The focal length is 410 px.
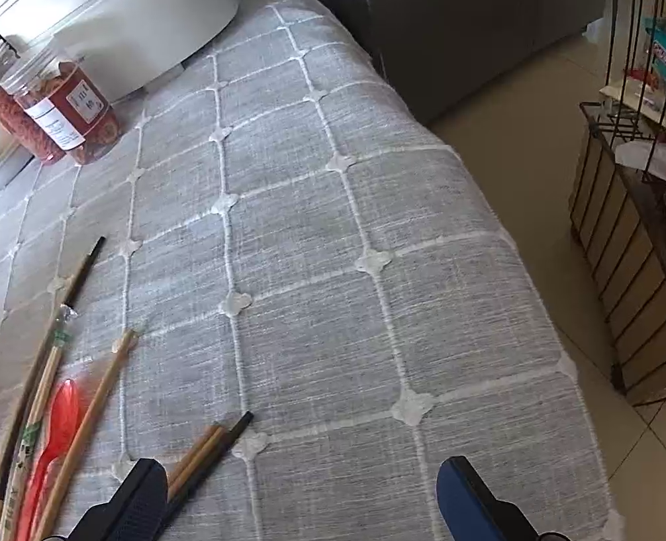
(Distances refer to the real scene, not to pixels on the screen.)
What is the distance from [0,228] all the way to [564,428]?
1.590ft

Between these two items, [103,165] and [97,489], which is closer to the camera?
[97,489]

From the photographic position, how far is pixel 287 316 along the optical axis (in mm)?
188

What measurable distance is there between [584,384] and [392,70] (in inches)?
17.97

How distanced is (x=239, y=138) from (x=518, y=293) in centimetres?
19.9

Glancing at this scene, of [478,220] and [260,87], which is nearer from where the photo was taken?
[478,220]

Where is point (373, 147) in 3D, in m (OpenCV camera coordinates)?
(0.023, -0.072, 0.229)

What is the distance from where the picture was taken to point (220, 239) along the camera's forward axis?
22.3cm

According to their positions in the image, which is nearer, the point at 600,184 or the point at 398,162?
the point at 398,162

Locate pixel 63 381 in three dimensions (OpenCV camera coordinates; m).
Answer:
(-0.166, 0.061, 0.204)

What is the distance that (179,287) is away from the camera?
214 millimetres

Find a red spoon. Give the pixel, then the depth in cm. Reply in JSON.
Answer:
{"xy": [57, 425], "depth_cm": 18.4}

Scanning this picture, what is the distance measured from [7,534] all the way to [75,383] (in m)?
0.118

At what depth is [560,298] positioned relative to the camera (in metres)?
0.470

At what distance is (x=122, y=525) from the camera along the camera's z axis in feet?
0.227

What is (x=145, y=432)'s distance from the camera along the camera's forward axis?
17.5 cm

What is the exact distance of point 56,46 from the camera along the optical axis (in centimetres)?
23.2

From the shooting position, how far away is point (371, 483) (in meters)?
0.140
